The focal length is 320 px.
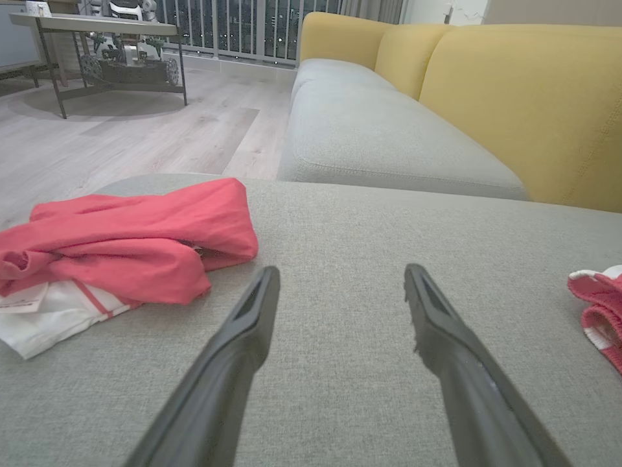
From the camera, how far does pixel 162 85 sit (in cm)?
218.4

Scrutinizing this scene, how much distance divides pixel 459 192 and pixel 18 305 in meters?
0.681

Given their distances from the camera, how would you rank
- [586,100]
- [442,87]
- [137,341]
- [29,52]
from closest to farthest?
[137,341], [586,100], [442,87], [29,52]

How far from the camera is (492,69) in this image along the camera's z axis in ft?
2.848

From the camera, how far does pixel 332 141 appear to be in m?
0.678

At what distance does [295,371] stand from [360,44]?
2.509 m

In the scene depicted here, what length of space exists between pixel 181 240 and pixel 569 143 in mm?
736

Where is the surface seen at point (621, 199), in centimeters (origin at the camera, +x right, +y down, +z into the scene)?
(65.6, -7.1, 60.0)

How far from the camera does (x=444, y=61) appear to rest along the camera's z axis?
1.182 meters

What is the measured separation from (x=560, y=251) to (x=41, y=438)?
1.546 feet

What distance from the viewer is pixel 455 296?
0.267 metres

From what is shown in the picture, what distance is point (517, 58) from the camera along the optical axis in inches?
30.11

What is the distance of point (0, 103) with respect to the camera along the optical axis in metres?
1.727

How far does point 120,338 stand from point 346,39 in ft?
8.236

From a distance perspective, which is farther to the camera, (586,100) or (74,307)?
(586,100)

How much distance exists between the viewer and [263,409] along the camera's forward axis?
19.0cm

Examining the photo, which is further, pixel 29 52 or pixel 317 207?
pixel 29 52

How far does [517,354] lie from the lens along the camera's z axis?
0.225m

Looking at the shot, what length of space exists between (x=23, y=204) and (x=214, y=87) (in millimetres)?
1839

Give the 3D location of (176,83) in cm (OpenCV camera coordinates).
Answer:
(-102.6, -114.7, 244.6)

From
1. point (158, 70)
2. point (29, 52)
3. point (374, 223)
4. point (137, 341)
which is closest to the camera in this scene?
point (137, 341)

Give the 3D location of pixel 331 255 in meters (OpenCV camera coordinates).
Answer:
(0.019, 0.020, 0.303)

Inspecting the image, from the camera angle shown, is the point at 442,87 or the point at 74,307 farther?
the point at 442,87
